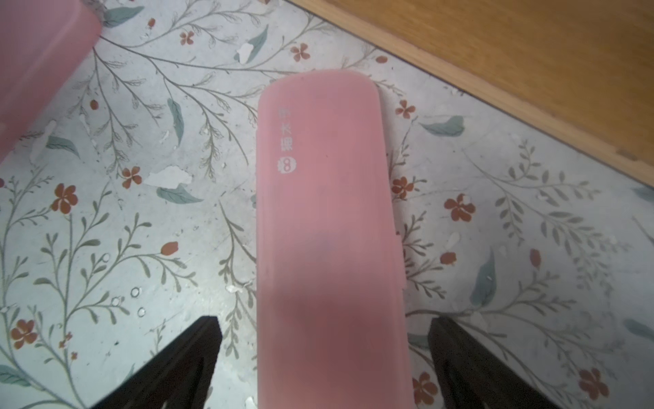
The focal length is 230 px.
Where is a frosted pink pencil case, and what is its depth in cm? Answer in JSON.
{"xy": [339, 264], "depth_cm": 12.8}
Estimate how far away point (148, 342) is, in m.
0.136
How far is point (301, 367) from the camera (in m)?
0.119
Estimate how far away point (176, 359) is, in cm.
7.3
